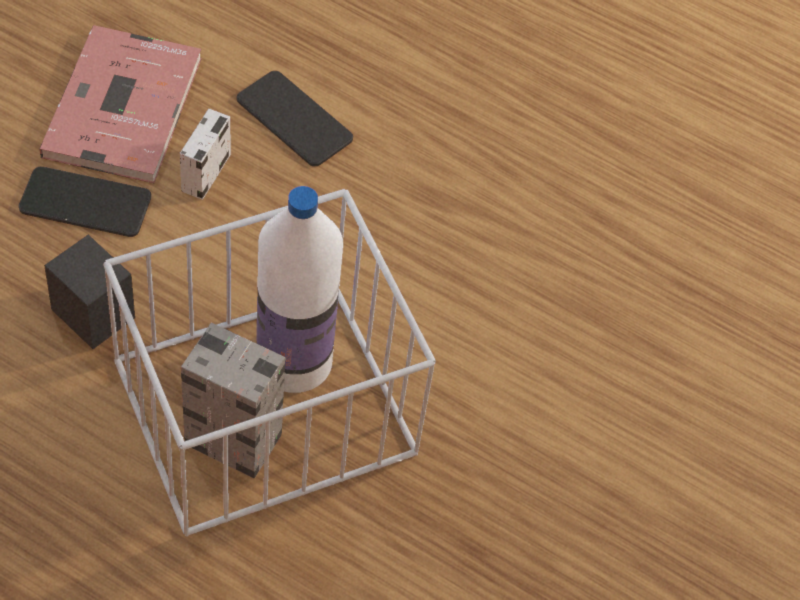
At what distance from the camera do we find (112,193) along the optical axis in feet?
6.770

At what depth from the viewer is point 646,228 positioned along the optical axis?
2110mm

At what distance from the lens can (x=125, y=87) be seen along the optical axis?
214.3 cm

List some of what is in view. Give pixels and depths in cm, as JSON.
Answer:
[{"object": "bottle", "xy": [299, 289], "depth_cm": 176.4}]

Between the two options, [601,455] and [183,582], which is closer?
[183,582]

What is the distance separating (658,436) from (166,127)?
2.340 feet

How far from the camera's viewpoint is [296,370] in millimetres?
1899

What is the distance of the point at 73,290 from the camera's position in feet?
6.174

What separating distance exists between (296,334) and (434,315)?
0.235m

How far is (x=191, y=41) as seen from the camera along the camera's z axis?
2.219 m

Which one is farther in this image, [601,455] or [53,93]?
[53,93]

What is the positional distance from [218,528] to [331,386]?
219mm

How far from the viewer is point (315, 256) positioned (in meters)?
1.739

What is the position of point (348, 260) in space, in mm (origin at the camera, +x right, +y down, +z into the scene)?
(-62, -48, 2047)

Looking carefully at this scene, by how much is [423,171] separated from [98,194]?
1.321ft

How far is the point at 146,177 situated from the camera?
6.836ft

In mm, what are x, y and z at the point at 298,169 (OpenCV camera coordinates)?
(-126, -163, 2117)

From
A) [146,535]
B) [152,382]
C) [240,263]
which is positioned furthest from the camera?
[240,263]
